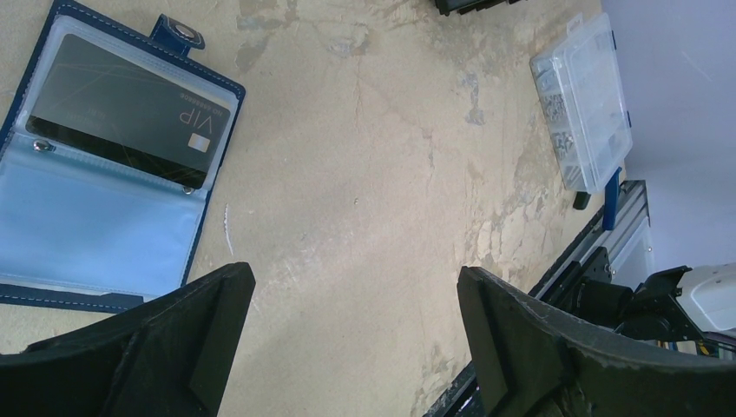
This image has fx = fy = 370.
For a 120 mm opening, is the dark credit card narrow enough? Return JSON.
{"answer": true}
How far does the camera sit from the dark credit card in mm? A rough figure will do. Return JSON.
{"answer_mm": 199}
